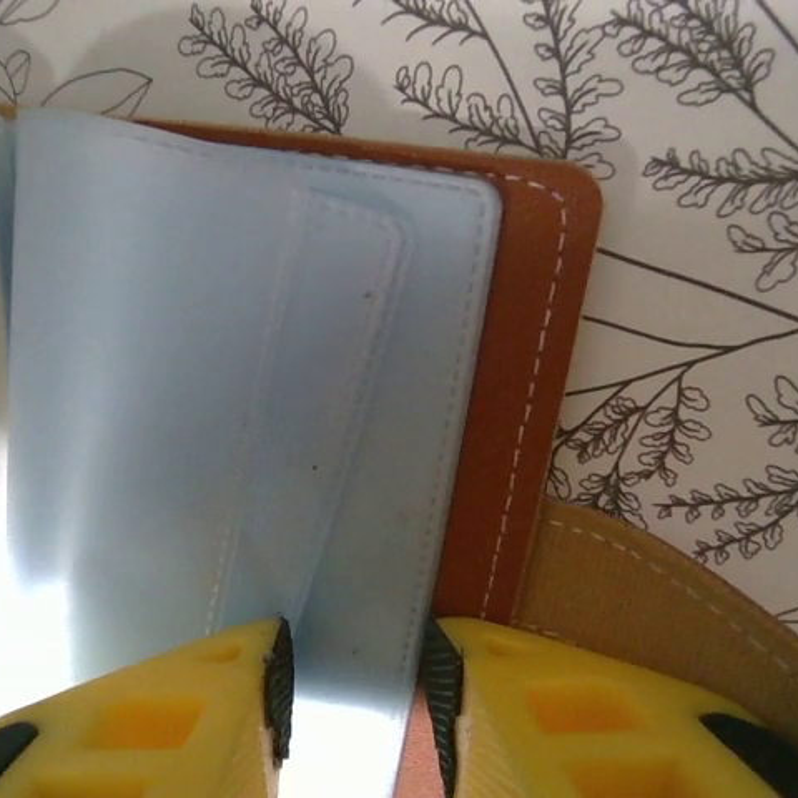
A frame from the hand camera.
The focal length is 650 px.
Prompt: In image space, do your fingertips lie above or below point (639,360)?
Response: below

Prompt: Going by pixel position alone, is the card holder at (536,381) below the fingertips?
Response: no

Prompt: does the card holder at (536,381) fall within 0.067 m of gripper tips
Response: yes

